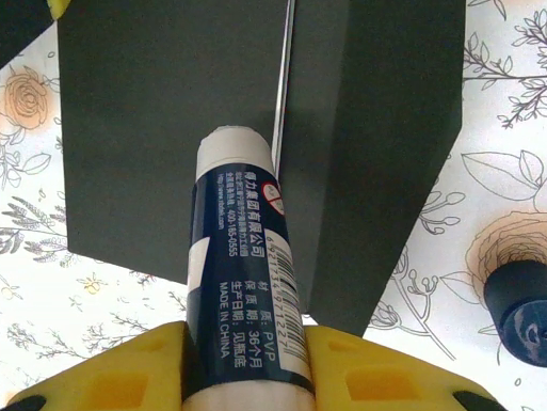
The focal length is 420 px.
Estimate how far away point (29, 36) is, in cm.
14.5
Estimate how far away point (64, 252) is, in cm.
21.6
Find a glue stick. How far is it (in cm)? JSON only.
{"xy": [247, 388], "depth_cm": 6.9}
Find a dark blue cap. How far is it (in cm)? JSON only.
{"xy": [534, 310], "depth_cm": 12.3}
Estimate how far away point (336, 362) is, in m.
0.072
